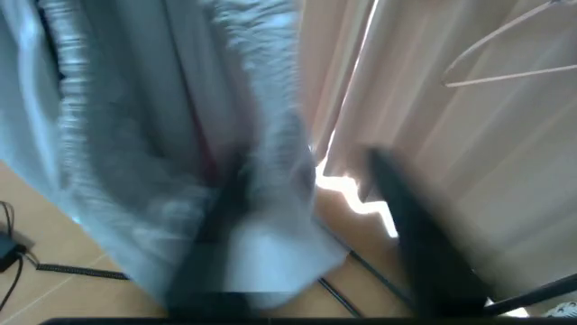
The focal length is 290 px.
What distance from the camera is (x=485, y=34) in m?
0.625

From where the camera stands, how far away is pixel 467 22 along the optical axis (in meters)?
0.626

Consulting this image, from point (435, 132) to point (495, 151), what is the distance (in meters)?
0.158

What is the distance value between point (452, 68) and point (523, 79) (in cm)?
14.7

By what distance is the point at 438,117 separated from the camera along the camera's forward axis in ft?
2.665

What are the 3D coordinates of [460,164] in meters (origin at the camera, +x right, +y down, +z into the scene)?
(0.515, 0.005, 0.865)

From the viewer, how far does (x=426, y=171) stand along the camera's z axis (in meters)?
0.961

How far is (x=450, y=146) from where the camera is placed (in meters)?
0.856

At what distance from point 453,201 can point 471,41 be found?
0.529 meters

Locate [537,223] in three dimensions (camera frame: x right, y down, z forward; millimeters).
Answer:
(710, 171, 818)

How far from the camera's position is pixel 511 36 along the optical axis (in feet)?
1.990

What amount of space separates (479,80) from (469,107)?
79mm

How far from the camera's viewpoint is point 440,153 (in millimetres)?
892

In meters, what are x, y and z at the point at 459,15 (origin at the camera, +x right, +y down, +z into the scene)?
(0.373, -0.321, 0.627)

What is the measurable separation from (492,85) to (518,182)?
11.74 inches

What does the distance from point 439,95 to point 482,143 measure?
0.598 feet

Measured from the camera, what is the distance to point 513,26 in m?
0.594

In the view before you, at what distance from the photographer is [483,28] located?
0.618 m
